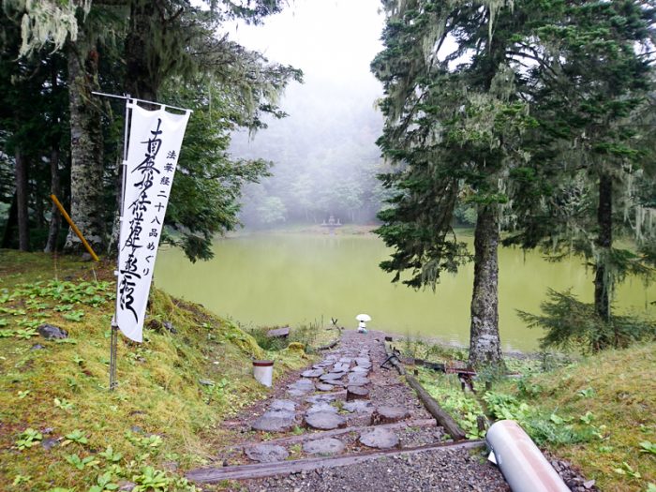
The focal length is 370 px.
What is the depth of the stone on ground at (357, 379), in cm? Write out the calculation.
Opposite edges: (347, 381), (369, 381)
Physical span ~ 30.6 cm
Apparent span = 369 - 347 = 22 px
Distance from the camera = focal length * physical span / apparent span = 370 * 30.6 / 22 = 514.6 cm
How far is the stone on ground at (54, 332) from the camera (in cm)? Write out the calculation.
Opposite edges: (36, 329), (68, 334)
Physical span ~ 29.3 cm
Apparent span = sqrt((68 - 36)**2 + (334 - 329)**2) = 32 px
Distance from the camera = focal length * physical span / apparent span = 370 * 29.3 / 32 = 338.8 cm
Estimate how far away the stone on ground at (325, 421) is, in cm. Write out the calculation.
Opposite edges: (304, 421), (345, 421)
Physical span ~ 37.3 cm
Apparent span = 345 - 304 = 41 px
Distance from the camera = focal length * physical span / apparent span = 370 * 37.3 / 41 = 336.6 cm
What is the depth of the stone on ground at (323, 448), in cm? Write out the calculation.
Opposite edges: (302, 448), (344, 445)
Physical span ~ 31.4 cm
Apparent span = sqrt((344 - 302)**2 + (448 - 445)**2) = 42 px
Distance from the camera = focal length * physical span / apparent span = 370 * 31.4 / 42 = 276.6 cm
